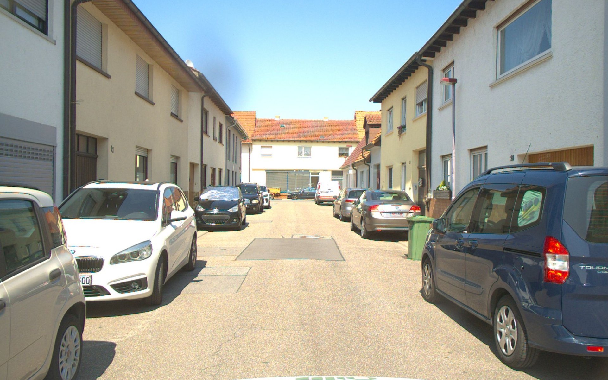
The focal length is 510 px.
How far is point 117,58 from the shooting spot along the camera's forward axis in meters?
13.7

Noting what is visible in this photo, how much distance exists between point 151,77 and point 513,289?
15.2 m

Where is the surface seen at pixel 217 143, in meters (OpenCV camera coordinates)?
(-5.70, -2.55, 31.70)

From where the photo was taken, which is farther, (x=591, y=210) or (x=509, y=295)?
(x=509, y=295)

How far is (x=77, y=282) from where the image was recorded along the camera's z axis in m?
3.98

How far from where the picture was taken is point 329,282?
8.06m

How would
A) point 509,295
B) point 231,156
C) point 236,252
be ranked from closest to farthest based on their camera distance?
1. point 509,295
2. point 236,252
3. point 231,156

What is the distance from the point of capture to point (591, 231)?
12.9ft

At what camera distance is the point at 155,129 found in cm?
1749

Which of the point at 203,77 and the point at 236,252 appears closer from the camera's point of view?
the point at 236,252

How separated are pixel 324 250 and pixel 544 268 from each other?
810 cm

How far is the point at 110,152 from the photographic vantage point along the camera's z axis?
43.4 feet

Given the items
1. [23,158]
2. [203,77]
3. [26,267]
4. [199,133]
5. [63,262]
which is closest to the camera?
[26,267]

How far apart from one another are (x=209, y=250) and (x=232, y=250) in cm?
66

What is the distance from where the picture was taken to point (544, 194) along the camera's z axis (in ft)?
14.2

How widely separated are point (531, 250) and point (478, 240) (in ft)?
3.62

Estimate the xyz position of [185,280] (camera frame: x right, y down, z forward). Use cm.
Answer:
(-203, 147, 841)

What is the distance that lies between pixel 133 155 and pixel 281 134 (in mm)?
45503

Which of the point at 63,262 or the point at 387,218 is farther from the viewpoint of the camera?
the point at 387,218

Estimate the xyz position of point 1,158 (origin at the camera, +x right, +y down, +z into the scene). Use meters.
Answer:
(-4.93, -0.44, 8.20)

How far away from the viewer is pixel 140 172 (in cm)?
1723

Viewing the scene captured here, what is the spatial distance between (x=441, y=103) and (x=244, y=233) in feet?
25.9

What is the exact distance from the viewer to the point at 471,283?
540 cm
